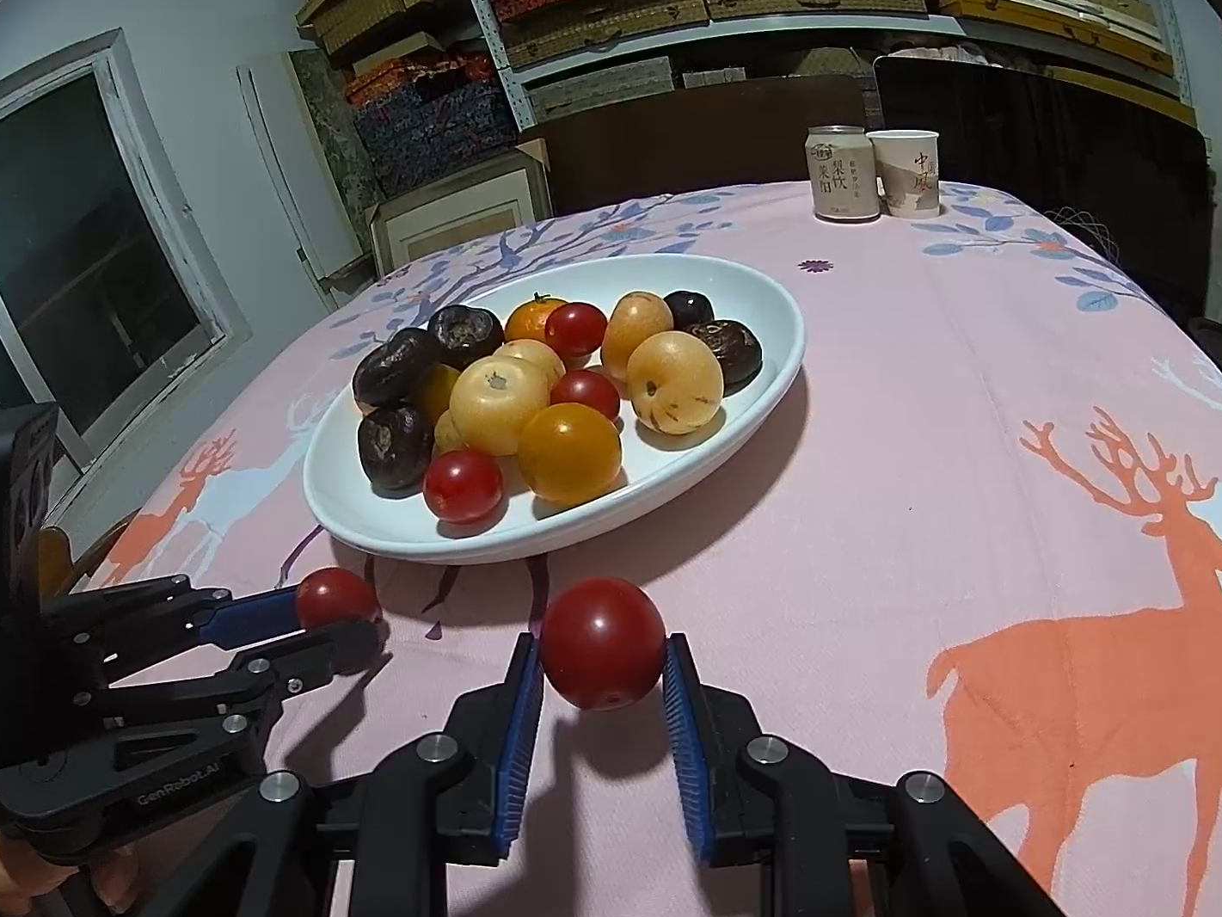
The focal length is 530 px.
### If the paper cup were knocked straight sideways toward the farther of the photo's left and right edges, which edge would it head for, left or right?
Left

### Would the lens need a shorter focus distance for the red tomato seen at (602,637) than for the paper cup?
Yes

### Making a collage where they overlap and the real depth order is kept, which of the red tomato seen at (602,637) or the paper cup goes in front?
The red tomato

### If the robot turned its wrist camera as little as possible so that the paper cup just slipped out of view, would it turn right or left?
Left

